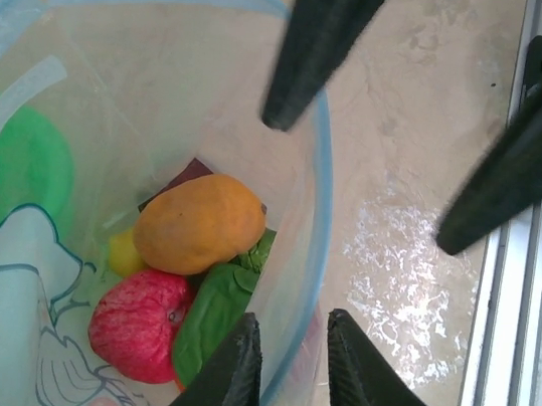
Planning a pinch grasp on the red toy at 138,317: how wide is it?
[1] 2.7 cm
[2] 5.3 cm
2
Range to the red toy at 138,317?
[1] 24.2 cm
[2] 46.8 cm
1
